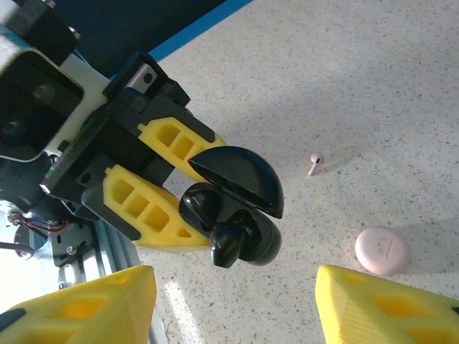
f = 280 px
If a person described the raised earbud @ 228,247 as being to the left of the tiny pale pink earbud @ 314,163 here, did they get it right?
[A] yes
[B] no

A

Would a gripper moving from the raised earbud @ 228,247 to the tiny pale pink earbud @ 314,163 need to go leftward in the frame?
[A] yes
[B] no

B

